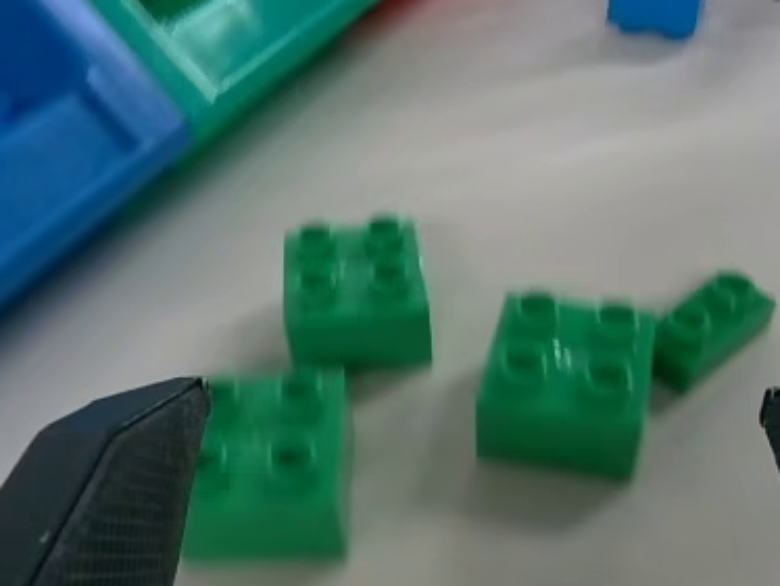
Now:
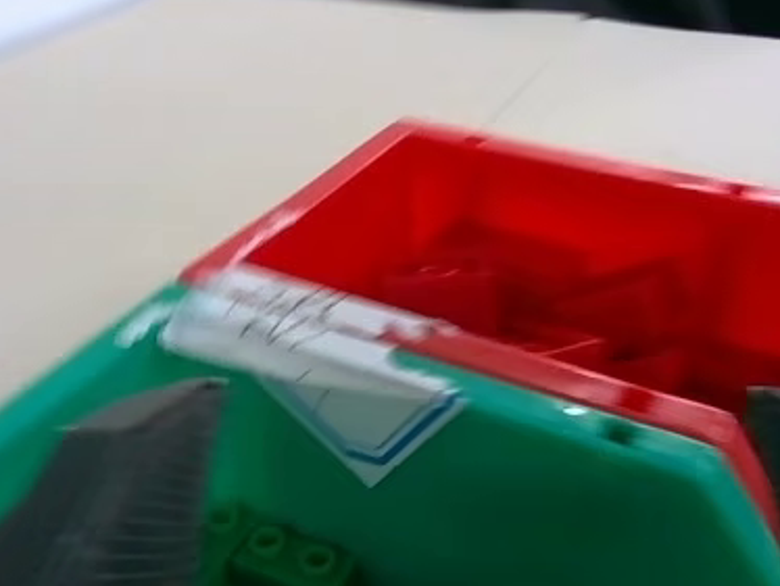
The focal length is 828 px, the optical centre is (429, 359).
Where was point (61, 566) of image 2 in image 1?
on the gripper
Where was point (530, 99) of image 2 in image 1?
out of view
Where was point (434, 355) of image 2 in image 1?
out of view
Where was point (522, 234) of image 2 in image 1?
out of view
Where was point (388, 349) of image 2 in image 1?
out of view
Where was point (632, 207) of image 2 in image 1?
out of view
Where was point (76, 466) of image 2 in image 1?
on the gripper
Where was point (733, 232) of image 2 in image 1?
out of view
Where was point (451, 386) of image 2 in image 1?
out of view
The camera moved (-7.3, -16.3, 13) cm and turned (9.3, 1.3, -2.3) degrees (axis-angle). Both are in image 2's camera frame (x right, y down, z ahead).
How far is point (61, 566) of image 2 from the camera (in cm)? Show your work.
Same point in image 1: it moves with the camera, so can't triangulate
Estimated depth ≈ 6.2 cm
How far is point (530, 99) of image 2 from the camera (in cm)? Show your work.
Same point in image 1: out of view, so can't triangulate
Estimated depth ≈ 52.9 cm
